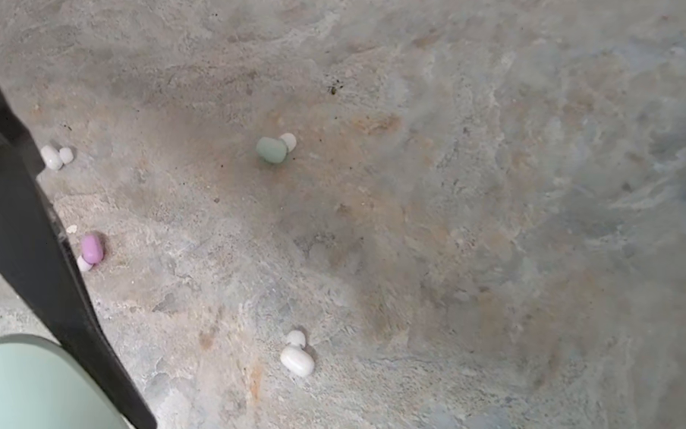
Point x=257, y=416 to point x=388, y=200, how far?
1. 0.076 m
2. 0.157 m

2

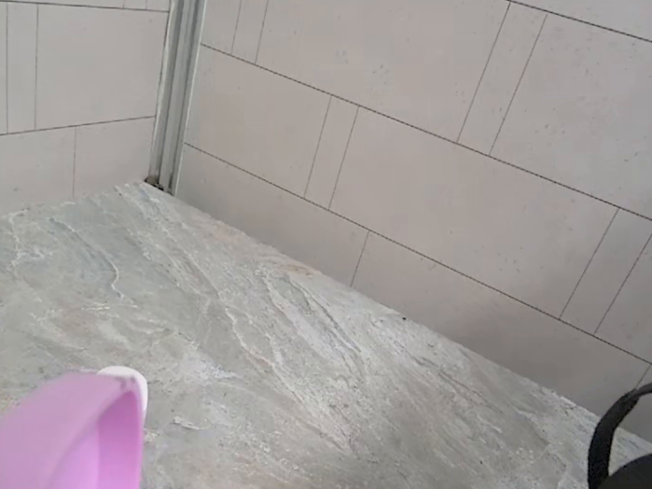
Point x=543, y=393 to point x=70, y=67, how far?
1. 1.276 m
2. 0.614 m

2

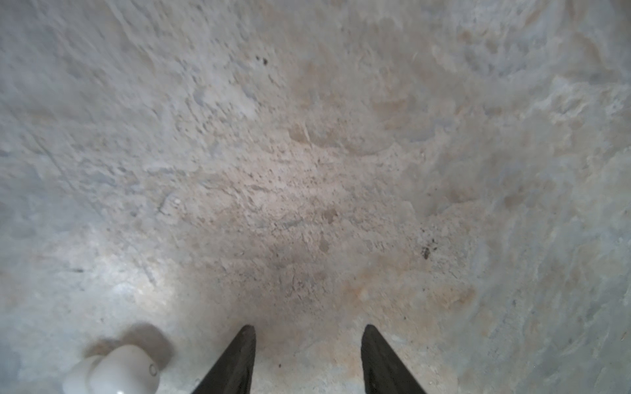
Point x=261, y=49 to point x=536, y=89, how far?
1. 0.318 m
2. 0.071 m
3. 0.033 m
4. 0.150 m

4

